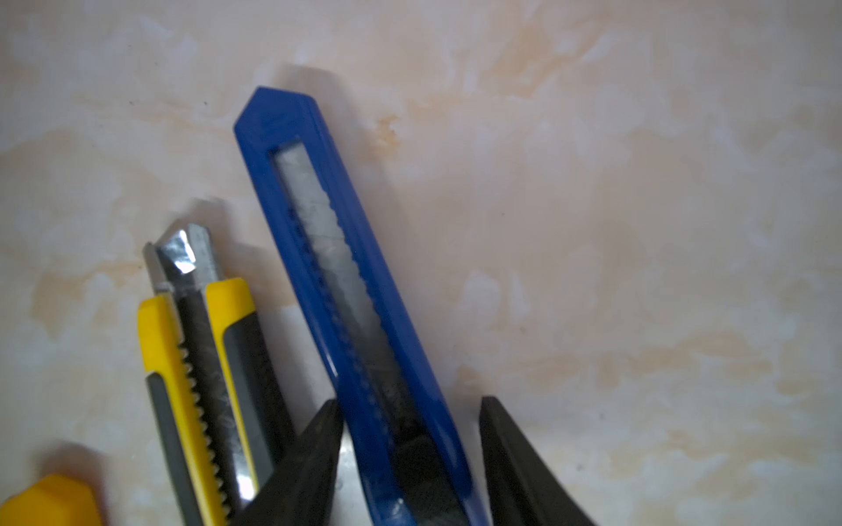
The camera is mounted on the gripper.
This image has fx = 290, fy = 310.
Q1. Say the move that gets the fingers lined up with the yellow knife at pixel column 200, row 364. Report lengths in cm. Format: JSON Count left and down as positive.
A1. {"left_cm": 6.0, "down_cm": -2.5}

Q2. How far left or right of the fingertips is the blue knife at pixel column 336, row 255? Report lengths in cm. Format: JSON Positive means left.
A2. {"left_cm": 2.4}

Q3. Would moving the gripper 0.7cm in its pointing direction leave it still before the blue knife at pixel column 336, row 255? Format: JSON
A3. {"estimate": true}

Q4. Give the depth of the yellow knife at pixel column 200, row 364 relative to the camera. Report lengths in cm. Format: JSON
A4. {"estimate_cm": 8.2}

